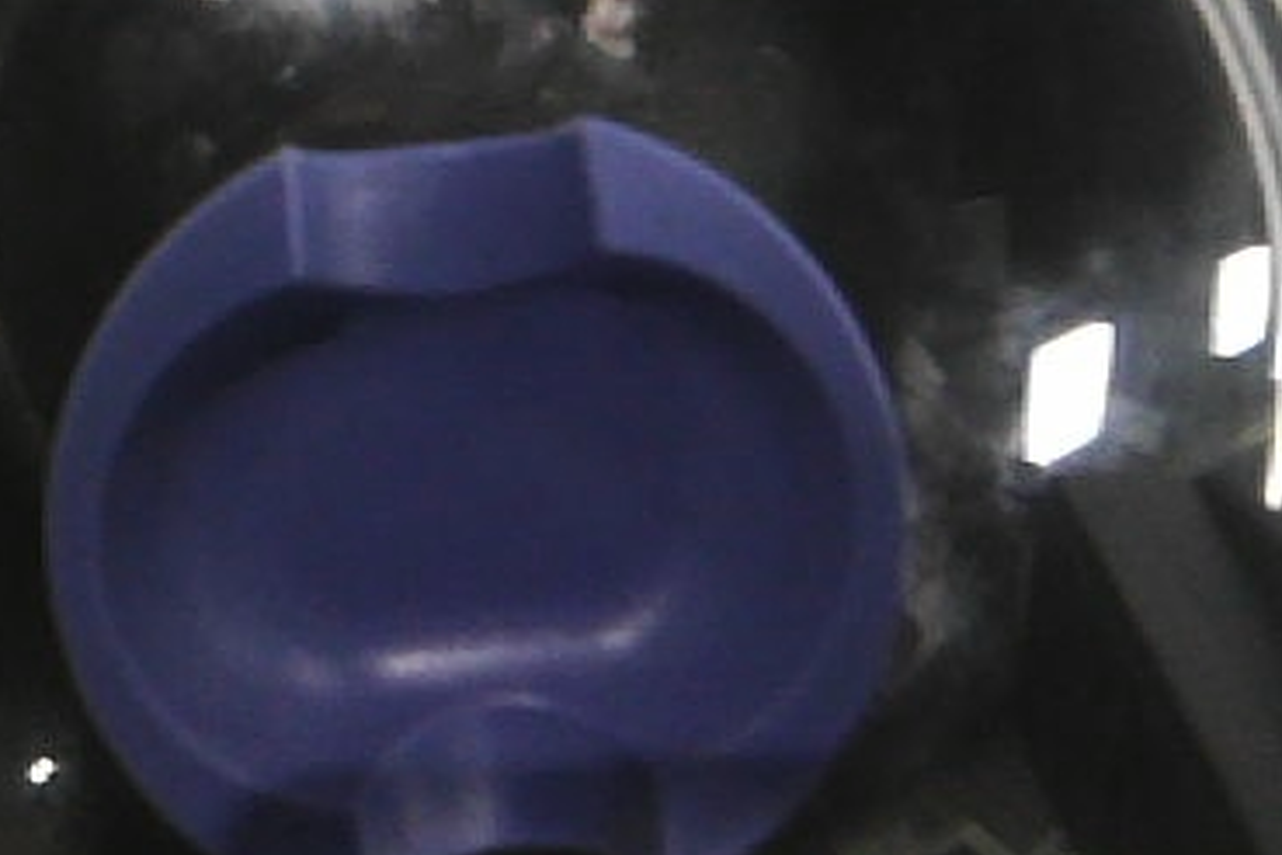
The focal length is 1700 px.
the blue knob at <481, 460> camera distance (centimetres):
12
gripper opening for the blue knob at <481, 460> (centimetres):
6
